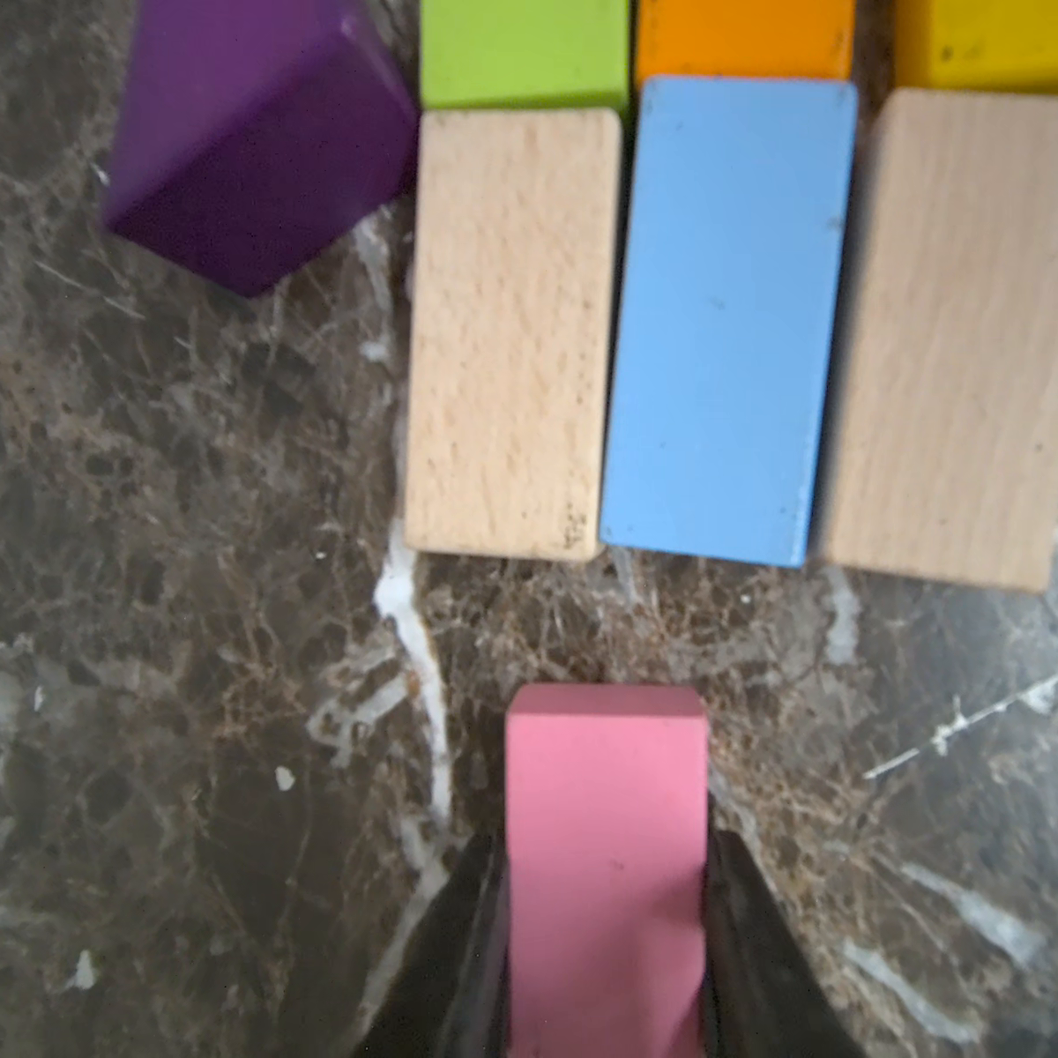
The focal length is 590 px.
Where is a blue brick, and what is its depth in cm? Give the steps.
Location: (742, 160)
Edges: (622, 303), (833, 326)
Size in the image = √((833 − 622)² + (326 − 303)²) = 212 px
True size ≈ 2.8 cm
Distance = focal length × true size ÷ size in the image = 590 × 2.8 ÷ 212 = 7.8 cm
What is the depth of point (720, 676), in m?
0.097
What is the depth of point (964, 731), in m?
0.093
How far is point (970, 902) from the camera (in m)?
0.093
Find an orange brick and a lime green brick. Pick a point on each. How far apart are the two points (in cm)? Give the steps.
Orange brick: pixel (707, 38), depth ≈ 8.0 cm
Lime green brick: pixel (507, 53), depth ≈ 8.3 cm
Gap across the image ≈ 2.8 cm
Depth gap = 8.3 − 8.0 = 0.3 cm
Straight-line distance = √(gap across the image² + depth gap²) = √(2.8² + 0.3²) = 2.8 cm
